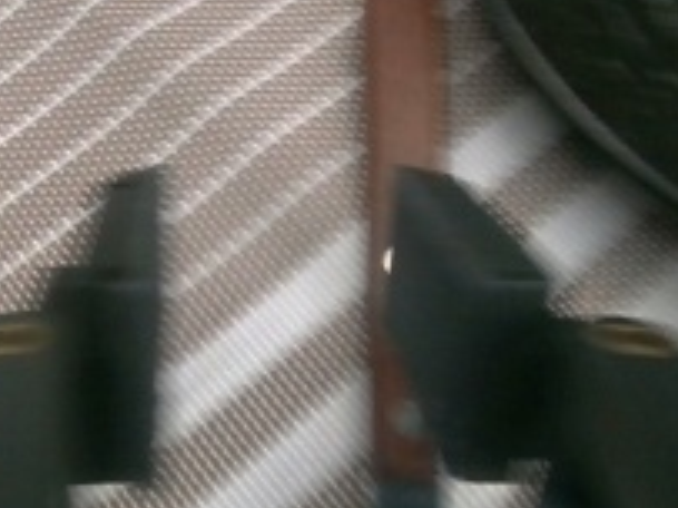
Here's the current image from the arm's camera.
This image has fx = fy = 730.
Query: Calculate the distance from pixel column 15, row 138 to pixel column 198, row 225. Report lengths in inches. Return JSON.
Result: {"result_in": 1.7}
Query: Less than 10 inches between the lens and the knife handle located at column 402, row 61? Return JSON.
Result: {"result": true}
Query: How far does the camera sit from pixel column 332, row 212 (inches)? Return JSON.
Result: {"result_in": 5.7}
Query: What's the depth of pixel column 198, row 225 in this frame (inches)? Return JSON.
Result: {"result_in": 5.6}
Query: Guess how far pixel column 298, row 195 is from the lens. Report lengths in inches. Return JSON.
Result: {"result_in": 5.7}
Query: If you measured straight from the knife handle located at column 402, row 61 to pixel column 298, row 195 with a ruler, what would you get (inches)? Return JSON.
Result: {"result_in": 1.4}
